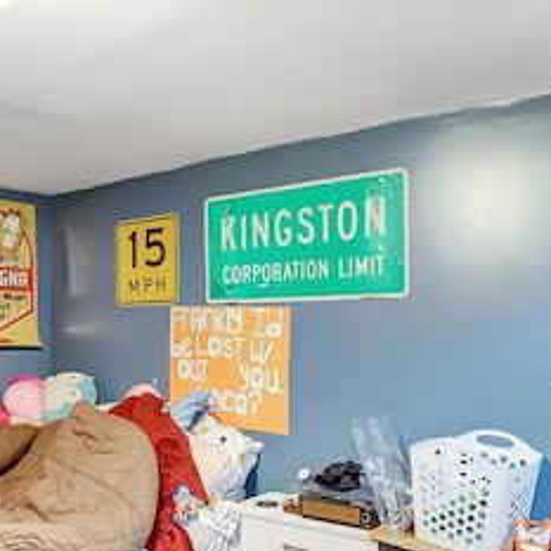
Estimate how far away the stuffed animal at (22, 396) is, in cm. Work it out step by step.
Endpoints: (23, 374), (23, 423)
Real span ≈ 28.1 cm
Span in the image = 423 − 374 = 49 px
Focal length ≈ 650 px
Distance from the camera = focal length × real span ÷ span in the image = 650 × 28.1 ÷ 49 = 372.8 cm
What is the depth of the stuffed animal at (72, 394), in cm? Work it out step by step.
Endpoints: (44, 396), (98, 396)
Real span ≈ 30.4 cm
Span in the image = 98 − 44 = 54 px
Distance from the camera = focal length × real span ÷ span in the image = 650 × 30.4 ÷ 54 = 365.9 cm
